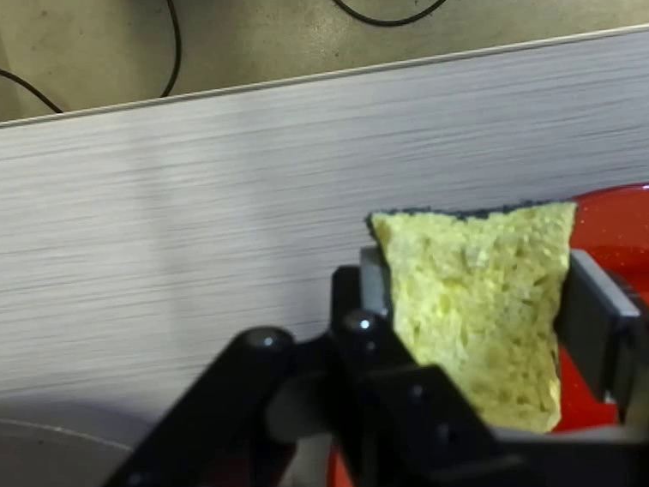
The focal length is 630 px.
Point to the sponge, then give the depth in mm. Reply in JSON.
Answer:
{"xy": [477, 339], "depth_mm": 156}

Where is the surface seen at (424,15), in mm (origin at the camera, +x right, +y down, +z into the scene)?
(178, -404, 1093)

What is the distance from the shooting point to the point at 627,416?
119mm

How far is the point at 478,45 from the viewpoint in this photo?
1.11 m

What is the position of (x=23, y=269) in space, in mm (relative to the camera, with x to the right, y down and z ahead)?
(-124, 11, 266)

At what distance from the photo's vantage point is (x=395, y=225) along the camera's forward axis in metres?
0.15

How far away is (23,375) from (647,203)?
0.868ft

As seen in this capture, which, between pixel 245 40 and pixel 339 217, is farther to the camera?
pixel 245 40

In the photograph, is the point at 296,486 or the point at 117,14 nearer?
the point at 296,486

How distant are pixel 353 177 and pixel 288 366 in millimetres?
142

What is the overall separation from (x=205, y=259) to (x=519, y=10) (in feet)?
3.30

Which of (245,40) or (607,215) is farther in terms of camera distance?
(245,40)

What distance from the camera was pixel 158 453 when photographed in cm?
9.3

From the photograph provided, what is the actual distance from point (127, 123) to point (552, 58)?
0.542 ft

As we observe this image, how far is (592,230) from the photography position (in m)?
0.23

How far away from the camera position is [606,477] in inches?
3.53

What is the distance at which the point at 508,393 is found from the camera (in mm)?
157

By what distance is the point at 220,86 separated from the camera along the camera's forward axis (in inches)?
44.88
